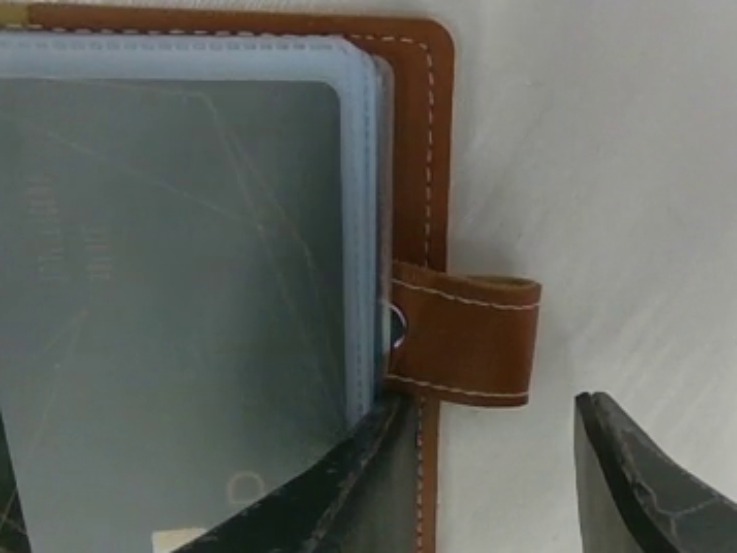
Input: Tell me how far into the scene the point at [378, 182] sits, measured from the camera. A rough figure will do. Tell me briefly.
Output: That's 13 cm.
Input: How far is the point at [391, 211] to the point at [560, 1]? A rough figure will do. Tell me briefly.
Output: Approximately 4 cm.
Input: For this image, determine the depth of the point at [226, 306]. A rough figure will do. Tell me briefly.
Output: About 14 cm from the camera.
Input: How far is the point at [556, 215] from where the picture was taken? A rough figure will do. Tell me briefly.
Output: 15 cm, roughly.
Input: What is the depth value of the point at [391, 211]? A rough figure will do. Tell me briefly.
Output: That's 14 cm.
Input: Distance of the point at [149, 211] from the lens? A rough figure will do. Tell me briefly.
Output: I'd say 13 cm.
